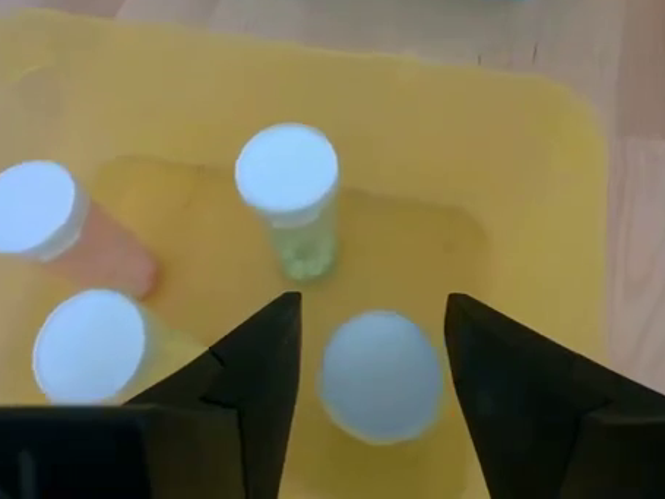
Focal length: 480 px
### How wide is the white-capped bottle, for grasping purposes? (Unit: millimetres) Tell me briefly.
Somewhere near 24 mm.

### Give me the range from the camera to the white-capped bottle. (Unit: millimetres) Tell me briefly.
94 mm, roughly.

